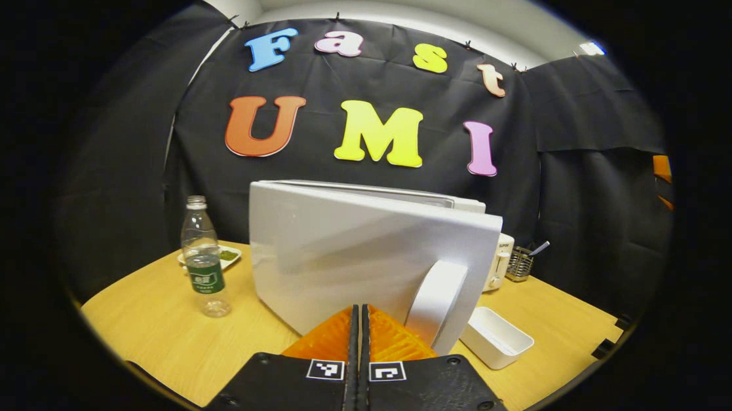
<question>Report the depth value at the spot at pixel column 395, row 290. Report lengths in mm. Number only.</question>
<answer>145</answer>
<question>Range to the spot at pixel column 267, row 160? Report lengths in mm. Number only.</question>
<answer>696</answer>
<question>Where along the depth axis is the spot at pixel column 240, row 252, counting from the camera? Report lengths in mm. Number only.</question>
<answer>526</answer>
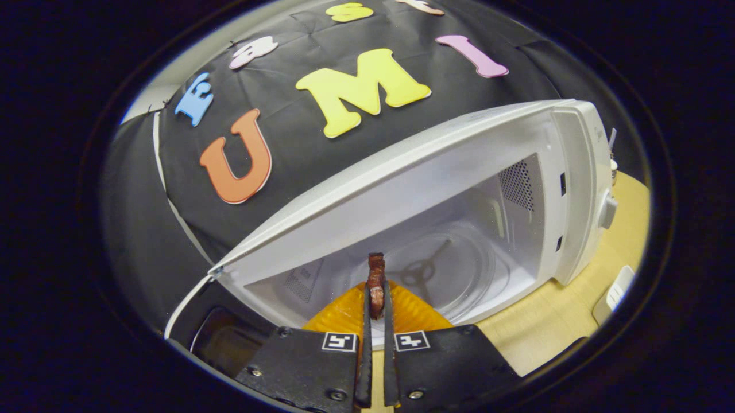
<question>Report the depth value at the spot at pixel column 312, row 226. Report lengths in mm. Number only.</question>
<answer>113</answer>
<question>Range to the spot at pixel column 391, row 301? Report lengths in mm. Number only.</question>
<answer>106</answer>
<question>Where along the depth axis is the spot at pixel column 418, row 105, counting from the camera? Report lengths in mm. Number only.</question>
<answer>448</answer>
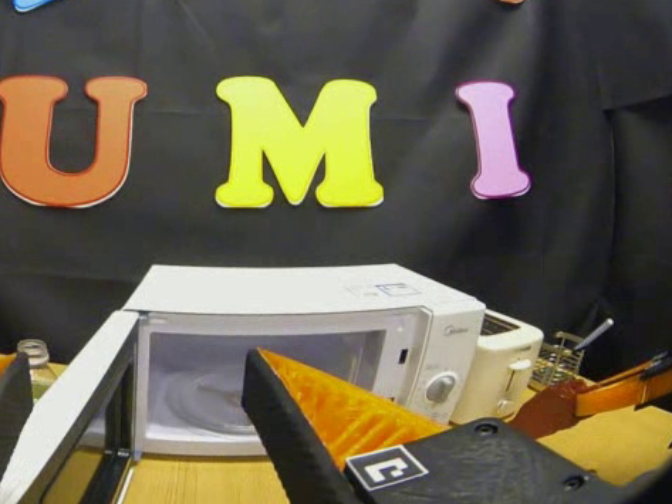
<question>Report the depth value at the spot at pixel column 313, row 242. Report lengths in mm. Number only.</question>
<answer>914</answer>
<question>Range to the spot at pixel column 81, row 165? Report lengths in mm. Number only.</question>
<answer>743</answer>
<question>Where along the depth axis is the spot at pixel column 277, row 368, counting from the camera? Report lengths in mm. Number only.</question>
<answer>152</answer>
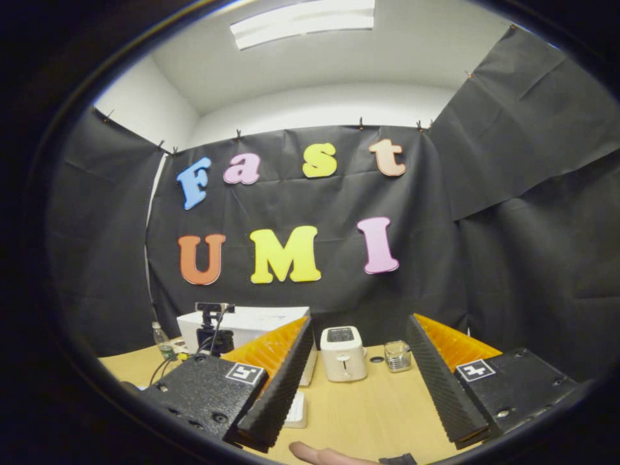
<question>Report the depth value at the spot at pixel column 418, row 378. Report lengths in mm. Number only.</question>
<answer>426</answer>
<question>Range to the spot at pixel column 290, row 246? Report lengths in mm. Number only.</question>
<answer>1040</answer>
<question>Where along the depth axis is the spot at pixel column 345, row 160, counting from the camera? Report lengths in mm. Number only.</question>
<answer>1111</answer>
